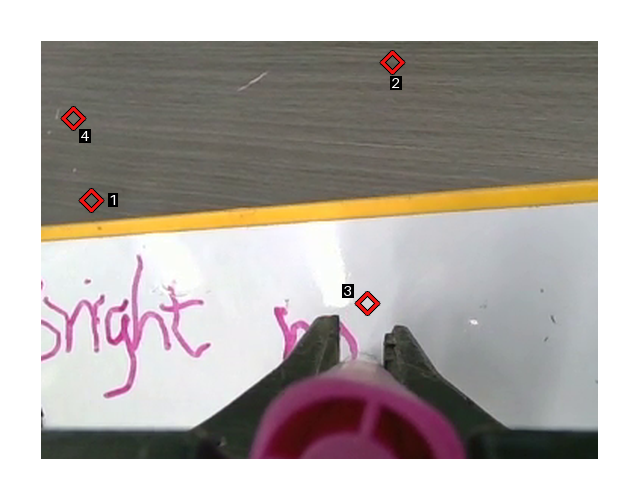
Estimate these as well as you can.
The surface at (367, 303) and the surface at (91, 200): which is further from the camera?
Of the surface at (367, 303) and the surface at (91, 200), the more remote from the camera is the surface at (91, 200).

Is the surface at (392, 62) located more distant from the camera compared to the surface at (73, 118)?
No

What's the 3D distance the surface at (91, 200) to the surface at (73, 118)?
The segment joining the surface at (91, 200) and the surface at (73, 118) has a length of 0.087 meters.

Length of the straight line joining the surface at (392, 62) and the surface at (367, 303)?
The vector from the surface at (392, 62) to the surface at (367, 303) has a length of 0.234 meters.

